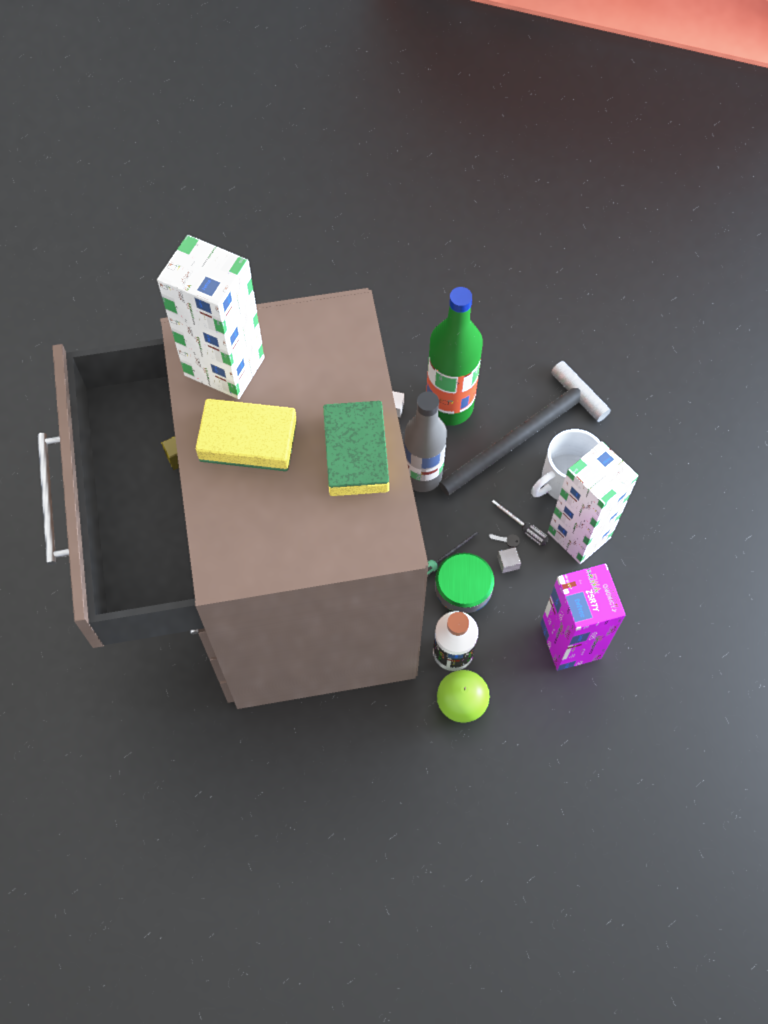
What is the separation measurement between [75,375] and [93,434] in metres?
0.08

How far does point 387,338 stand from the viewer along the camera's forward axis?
1987 mm

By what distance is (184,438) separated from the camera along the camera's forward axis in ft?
4.68

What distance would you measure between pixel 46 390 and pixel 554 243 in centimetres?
86.9

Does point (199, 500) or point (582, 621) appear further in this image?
point (582, 621)

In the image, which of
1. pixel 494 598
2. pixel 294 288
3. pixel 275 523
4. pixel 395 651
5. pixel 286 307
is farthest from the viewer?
pixel 294 288

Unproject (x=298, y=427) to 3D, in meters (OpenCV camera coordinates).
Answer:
(-0.100, -0.099, 1.433)

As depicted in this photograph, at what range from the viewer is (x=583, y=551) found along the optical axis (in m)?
1.79

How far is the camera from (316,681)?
1.68m

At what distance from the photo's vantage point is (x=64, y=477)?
1414 mm

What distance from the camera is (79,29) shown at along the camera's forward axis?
88.73 inches

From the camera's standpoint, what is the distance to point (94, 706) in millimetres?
1739

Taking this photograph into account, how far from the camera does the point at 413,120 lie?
7.120 ft

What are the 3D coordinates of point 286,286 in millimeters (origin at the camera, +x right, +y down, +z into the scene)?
(-161, -372, 2027)

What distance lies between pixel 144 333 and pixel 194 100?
19.21 inches

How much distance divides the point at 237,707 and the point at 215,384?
515 mm

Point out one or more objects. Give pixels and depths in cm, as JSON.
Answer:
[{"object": "screwdriver", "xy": [526, 527], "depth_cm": 183.6}, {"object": "hammer", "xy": [531, 426], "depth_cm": 189.5}]

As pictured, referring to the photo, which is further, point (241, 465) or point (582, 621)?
point (582, 621)
